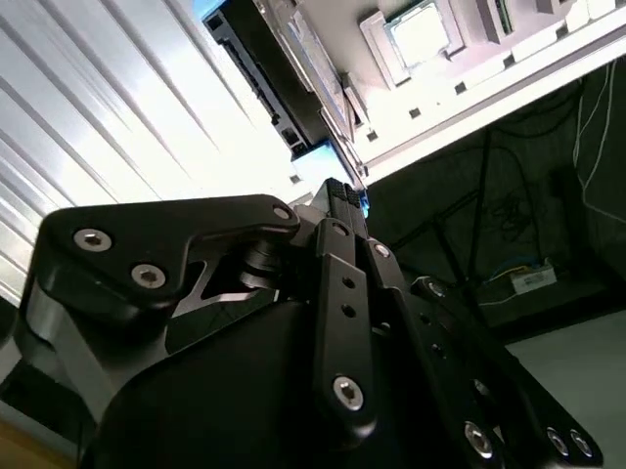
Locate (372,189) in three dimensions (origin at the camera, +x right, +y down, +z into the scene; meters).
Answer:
(0.202, -0.146, 1.293)

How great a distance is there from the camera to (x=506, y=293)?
5.079 ft

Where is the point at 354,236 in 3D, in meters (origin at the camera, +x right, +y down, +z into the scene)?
(0.014, 0.001, 0.129)

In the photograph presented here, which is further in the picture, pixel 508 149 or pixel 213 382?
pixel 508 149

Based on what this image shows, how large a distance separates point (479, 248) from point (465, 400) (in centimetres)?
146.5

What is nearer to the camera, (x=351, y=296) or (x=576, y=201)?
(x=351, y=296)

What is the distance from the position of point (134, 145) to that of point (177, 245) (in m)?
0.303

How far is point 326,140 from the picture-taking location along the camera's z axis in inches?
6.96

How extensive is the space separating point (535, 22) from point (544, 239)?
1.325 m

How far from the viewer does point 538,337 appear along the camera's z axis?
171.1cm

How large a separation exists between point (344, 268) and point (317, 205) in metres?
0.060

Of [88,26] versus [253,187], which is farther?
[253,187]

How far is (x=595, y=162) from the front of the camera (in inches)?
48.89

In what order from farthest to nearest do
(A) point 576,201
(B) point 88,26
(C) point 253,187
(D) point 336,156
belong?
1. (A) point 576,201
2. (C) point 253,187
3. (B) point 88,26
4. (D) point 336,156

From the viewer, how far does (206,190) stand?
0.368 m

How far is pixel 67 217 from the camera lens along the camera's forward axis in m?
0.073

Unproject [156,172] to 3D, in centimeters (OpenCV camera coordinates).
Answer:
(-14.4, -5.6, 35.8)

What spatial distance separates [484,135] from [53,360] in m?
1.294

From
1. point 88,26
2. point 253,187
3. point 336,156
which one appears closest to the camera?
point 336,156

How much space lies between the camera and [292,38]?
0.590 feet

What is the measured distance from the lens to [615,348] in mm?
1482

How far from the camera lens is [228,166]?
354mm

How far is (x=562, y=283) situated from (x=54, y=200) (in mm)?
1699
